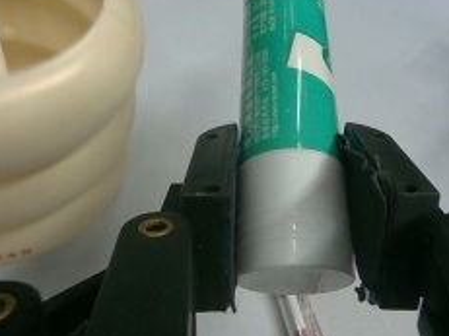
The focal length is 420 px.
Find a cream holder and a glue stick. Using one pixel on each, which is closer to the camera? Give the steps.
Cream holder: at (14, 140), depth ≈ 10.4 cm
Glue stick: at (292, 218), depth ≈ 8.3 cm
Depths: 8.3 < 10.4
Closer: glue stick
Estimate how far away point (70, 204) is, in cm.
15.7
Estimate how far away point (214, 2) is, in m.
0.296
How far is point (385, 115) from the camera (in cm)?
28.9
